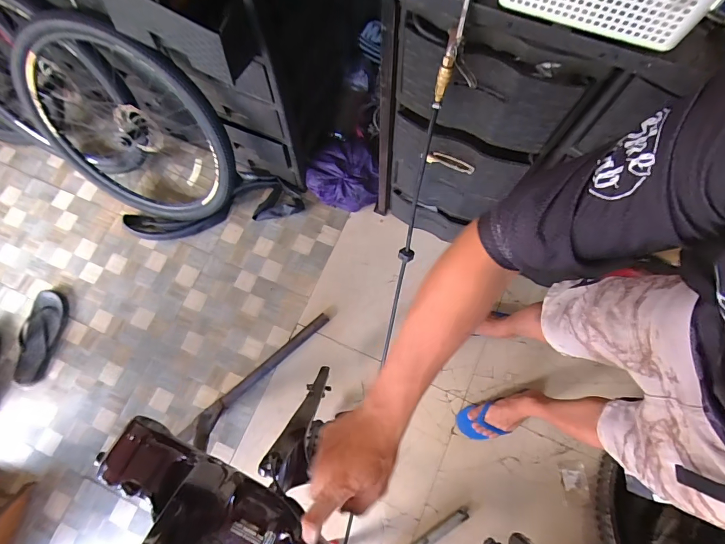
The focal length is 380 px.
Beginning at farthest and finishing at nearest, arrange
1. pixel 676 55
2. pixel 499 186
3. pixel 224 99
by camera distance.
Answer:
pixel 224 99 > pixel 499 186 > pixel 676 55

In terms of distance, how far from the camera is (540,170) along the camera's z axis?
31.76 inches

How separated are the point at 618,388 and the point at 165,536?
1.333 metres

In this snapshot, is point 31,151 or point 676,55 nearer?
point 676,55

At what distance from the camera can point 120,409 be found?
1.241 meters

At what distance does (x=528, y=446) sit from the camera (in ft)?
3.845

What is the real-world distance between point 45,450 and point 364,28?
166.2 cm

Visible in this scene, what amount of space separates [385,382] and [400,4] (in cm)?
56.9

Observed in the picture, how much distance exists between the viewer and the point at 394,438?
42.6 cm

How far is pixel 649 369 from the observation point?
1.821ft

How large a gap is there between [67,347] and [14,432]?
297mm

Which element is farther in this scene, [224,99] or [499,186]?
[224,99]

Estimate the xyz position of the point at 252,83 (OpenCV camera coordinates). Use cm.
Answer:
(-27.3, -46.7, 94.7)

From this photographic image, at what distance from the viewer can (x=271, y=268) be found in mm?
1354

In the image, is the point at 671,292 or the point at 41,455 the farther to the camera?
the point at 41,455

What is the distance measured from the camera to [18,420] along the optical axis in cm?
124.6

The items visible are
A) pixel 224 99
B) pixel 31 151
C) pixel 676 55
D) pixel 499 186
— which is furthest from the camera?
pixel 31 151

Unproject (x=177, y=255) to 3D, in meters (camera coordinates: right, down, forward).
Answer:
(-0.667, -0.058, 1.376)

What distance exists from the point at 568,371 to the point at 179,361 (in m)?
1.282

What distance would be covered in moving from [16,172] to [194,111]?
3.382 ft

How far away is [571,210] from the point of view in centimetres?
29.5

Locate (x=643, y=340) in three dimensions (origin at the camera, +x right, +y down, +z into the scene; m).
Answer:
(0.406, 0.098, 0.550)

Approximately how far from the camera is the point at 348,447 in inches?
16.55
